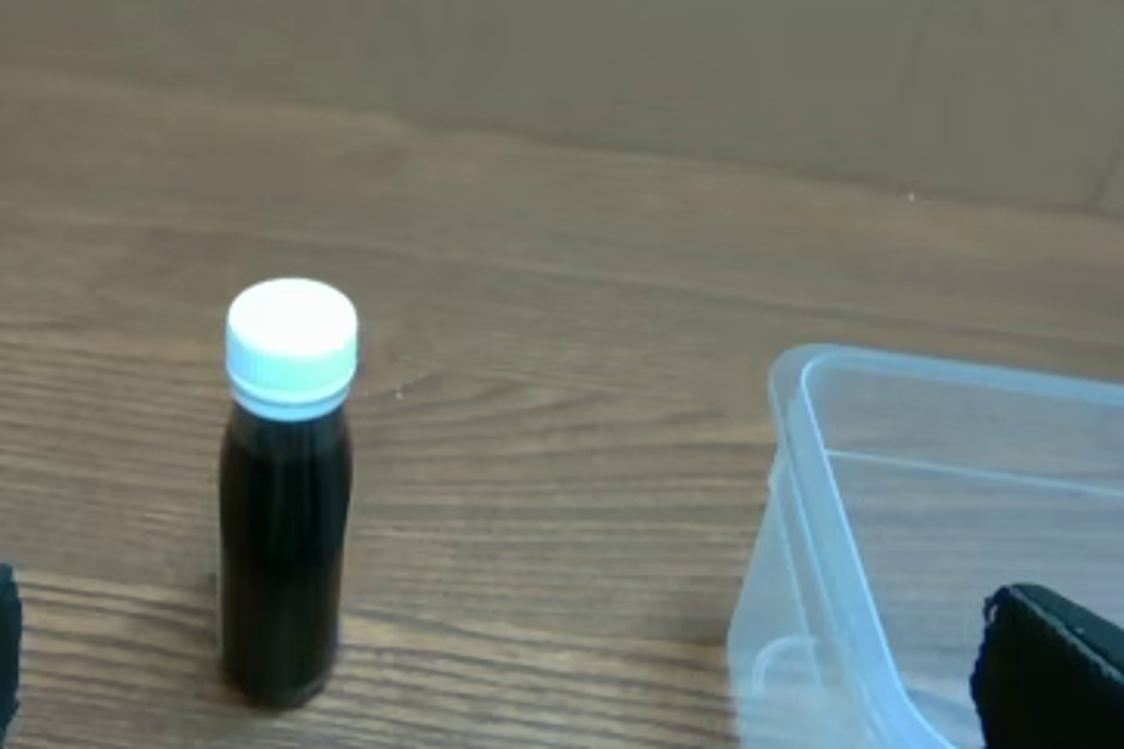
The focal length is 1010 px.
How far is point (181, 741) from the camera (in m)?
0.25
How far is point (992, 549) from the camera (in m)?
0.29
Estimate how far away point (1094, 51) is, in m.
0.58
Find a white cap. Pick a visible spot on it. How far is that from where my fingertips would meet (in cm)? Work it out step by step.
Where the fingertips would meet: pixel (488, 622), depth ≈ 9.5 cm
White cap: pixel (289, 326), depth ≈ 22.6 cm
Forward = object depth - fingertip depth = 22.6 - 9.5 = 13.1 cm
Right of the fingertips ≈ -4.6 cm
Down from the fingertips ≈ -2.0 cm
Distance = sqrt(forward^2 + right^2 + down^2) = sqrt(13.1^2 + (-4.6)^2 + (-2.0)^2) = 14.0 cm
